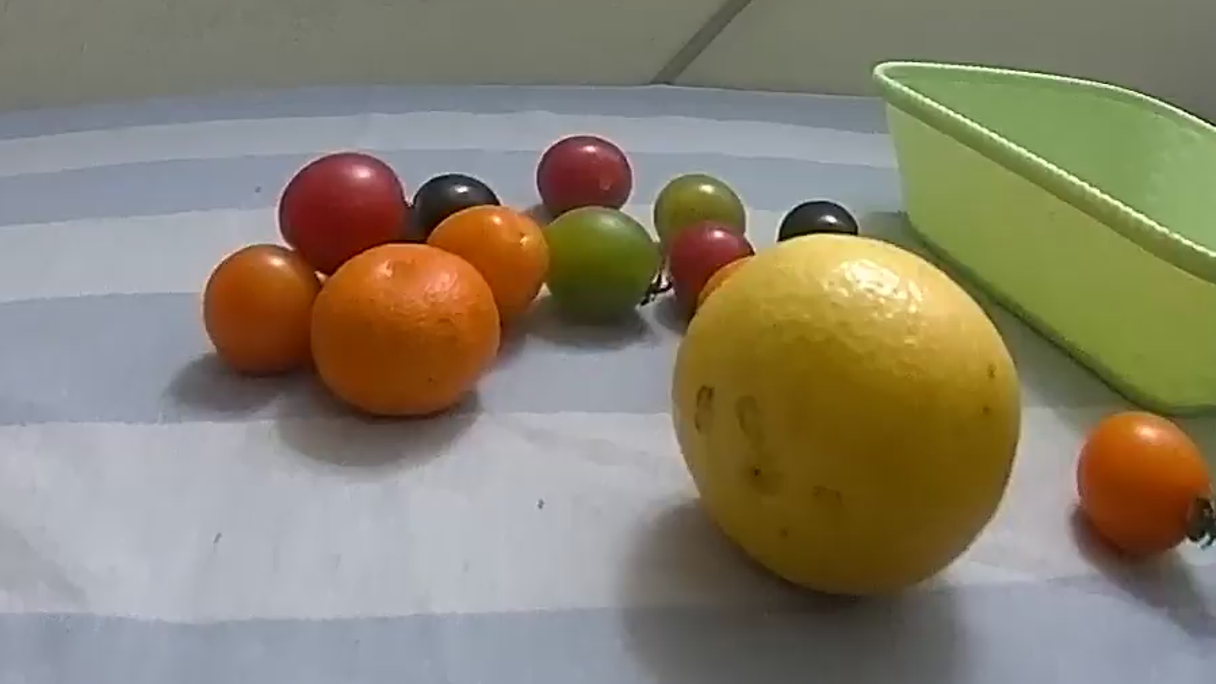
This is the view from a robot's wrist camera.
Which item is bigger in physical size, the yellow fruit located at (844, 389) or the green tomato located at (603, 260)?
The yellow fruit
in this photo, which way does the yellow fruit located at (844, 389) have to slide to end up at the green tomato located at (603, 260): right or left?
Left
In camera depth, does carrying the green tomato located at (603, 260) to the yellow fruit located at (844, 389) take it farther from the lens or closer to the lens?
Closer
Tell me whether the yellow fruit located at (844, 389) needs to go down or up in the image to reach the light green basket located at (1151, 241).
Up
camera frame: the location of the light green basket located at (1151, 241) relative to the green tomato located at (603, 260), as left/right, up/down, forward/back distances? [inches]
Right: 5.4 inches; up: 0.2 inches; back: 1.6 inches
